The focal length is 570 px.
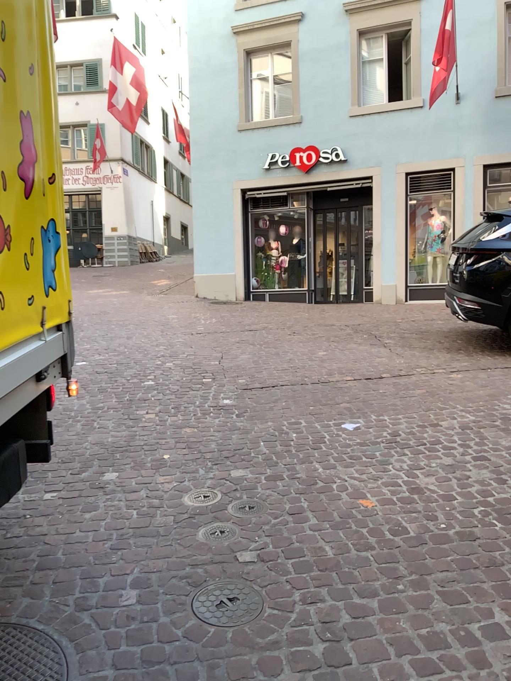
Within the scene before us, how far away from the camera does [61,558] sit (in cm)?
247

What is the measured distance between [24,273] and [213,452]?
6.45 ft

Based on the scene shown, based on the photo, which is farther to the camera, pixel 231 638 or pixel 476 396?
pixel 476 396

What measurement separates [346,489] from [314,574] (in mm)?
833

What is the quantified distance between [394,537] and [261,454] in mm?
1235

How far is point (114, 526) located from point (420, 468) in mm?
1771

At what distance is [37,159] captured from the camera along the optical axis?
2271mm

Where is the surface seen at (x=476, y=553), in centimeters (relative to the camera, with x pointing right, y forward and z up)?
(95, 247, -93)

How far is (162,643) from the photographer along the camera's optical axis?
1.94m

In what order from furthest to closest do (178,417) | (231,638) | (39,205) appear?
(178,417) > (39,205) > (231,638)

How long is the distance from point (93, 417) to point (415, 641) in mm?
3104

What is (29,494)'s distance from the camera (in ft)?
10.1

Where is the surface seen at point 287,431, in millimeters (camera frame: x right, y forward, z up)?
(223, 4105, -667)

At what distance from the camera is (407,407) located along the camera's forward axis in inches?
178

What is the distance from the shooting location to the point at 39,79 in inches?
91.3

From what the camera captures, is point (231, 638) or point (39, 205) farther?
point (39, 205)

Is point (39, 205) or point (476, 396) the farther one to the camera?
point (476, 396)

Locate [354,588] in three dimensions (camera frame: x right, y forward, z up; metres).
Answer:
(0.38, 2.23, -0.98)

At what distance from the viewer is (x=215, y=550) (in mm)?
2531

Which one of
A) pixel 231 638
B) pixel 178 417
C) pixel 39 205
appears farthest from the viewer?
pixel 178 417

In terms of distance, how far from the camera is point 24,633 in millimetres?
2014

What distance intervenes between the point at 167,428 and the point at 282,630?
92.3 inches

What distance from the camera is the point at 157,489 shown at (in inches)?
124
